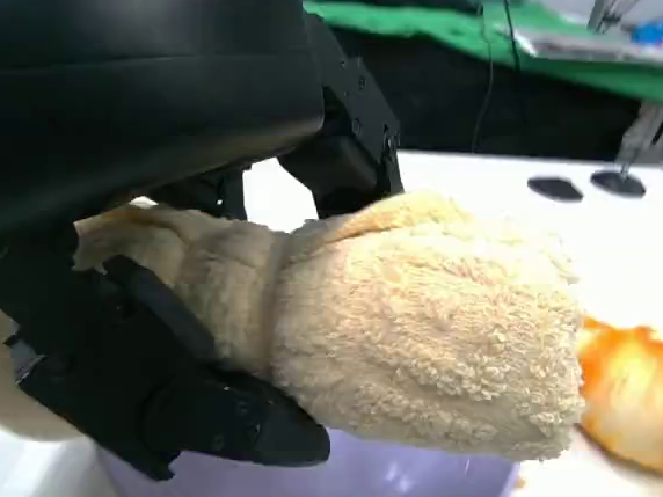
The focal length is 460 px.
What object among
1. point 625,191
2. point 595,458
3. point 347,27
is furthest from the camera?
point 347,27

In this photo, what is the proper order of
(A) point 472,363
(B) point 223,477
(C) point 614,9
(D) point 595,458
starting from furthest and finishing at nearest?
(C) point 614,9 → (D) point 595,458 → (B) point 223,477 → (A) point 472,363

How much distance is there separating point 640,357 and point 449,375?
192 mm

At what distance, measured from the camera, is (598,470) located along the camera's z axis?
0.213 m

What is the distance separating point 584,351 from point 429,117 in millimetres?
604

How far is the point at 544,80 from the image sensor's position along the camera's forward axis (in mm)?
747

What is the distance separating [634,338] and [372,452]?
0.151 meters

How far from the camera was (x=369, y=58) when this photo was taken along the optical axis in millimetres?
724

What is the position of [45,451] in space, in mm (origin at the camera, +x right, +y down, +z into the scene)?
(-125, 89, 198)

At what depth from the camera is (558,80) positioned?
748mm

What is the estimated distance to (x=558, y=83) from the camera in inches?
29.57

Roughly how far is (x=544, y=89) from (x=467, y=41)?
155mm

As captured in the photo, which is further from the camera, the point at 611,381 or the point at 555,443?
the point at 611,381

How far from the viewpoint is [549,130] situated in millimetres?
793

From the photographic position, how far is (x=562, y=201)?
469mm

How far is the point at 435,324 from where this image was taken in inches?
3.51

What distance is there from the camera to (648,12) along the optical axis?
1.347m

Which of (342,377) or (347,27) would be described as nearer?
(342,377)

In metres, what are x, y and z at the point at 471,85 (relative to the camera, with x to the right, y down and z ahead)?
(0.230, -0.270, 0.749)

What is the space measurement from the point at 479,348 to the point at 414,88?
2.385 ft

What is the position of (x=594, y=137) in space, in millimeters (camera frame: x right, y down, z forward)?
(464, -198, 801)

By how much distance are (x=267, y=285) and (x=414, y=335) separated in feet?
0.110

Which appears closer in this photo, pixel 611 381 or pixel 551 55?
pixel 611 381
